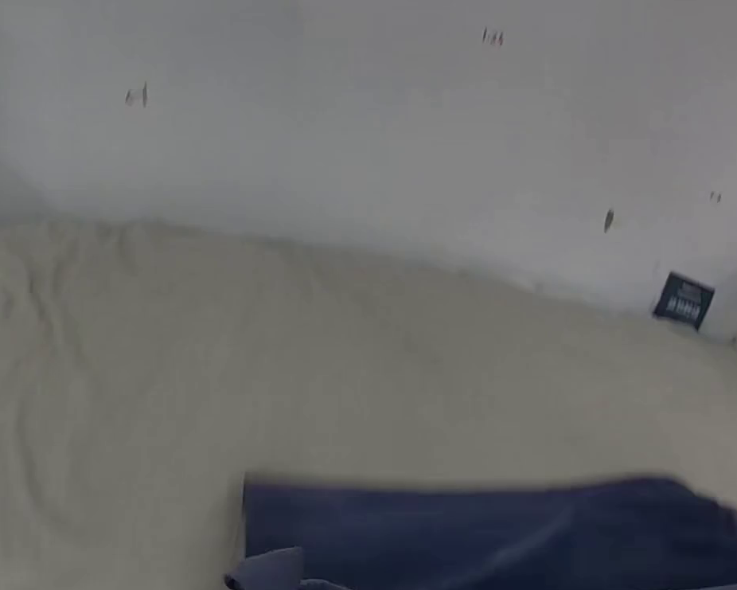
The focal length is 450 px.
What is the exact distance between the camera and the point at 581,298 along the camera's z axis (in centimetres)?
98.4

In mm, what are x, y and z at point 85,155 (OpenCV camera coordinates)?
(-573, -327, 816)

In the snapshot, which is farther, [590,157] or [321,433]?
[590,157]

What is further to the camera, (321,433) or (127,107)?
(127,107)

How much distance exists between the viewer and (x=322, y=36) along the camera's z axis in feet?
2.480

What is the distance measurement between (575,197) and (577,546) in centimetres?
74.4

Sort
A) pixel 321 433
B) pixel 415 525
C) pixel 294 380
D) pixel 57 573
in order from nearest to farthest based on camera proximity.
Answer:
pixel 57 573, pixel 415 525, pixel 321 433, pixel 294 380

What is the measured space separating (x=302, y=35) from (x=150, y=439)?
73.3 cm

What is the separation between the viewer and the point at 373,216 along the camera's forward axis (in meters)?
0.904

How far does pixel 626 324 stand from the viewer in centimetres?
86.5

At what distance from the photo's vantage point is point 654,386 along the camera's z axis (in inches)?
25.20

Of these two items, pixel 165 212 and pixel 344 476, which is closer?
pixel 344 476

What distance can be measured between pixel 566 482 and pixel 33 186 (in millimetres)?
1132

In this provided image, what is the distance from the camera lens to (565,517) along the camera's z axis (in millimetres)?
350

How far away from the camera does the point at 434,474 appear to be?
37.7cm

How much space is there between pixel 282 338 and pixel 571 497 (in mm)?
359

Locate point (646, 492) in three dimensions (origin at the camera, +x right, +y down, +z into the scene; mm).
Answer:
(306, 187, 399)

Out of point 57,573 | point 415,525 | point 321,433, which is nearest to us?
point 57,573

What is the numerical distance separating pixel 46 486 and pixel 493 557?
0.357 metres

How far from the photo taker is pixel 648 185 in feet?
2.867

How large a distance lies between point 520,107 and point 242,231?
60.1 centimetres

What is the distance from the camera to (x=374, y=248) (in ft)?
3.059

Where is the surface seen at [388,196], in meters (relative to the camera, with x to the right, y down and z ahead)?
(0.043, -0.194, 0.889)
